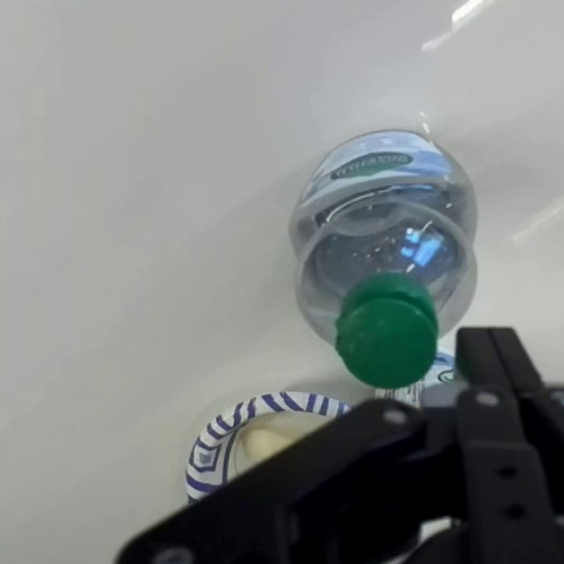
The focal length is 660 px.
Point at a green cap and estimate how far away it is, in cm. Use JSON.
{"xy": [386, 322], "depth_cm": 17.9}
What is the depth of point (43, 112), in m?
0.38
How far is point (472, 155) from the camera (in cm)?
39.0
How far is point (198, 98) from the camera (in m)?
0.37
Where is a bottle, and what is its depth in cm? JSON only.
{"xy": [382, 226], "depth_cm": 22.4}
